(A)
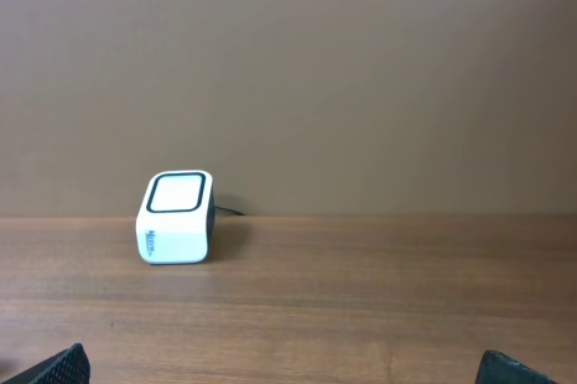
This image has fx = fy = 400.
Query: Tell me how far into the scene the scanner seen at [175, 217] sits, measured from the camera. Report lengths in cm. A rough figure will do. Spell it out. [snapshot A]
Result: Fifty-one centimetres
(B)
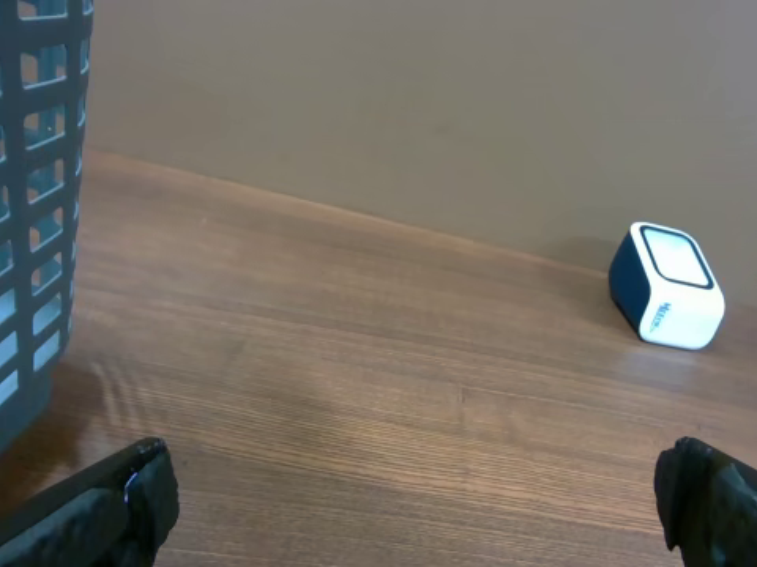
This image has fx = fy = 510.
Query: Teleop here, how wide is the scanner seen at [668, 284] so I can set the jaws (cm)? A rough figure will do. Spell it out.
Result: Twelve centimetres
